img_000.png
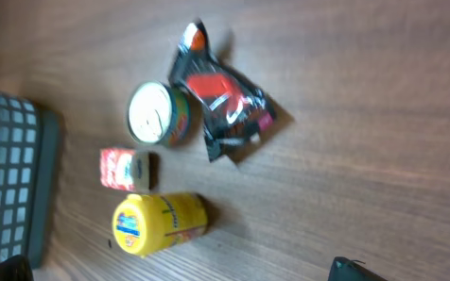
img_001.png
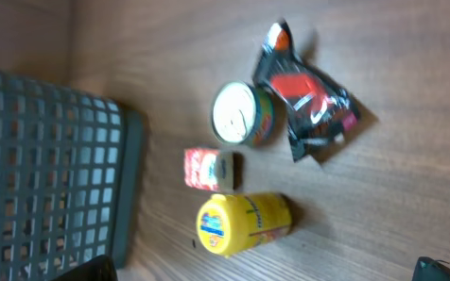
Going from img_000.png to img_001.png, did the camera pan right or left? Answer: Left.
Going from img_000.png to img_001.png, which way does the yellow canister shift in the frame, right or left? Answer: Right.
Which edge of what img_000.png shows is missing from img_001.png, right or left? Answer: Right.
